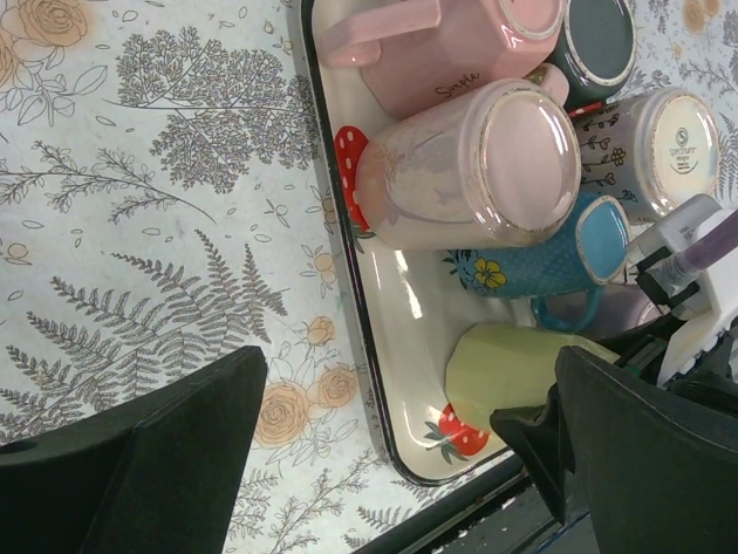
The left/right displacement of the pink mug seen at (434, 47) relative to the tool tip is 0.9 centimeters right.
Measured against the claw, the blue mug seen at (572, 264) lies right.
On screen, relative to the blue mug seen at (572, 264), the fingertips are lower.
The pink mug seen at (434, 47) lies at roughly 26.9 centimeters from the camera.
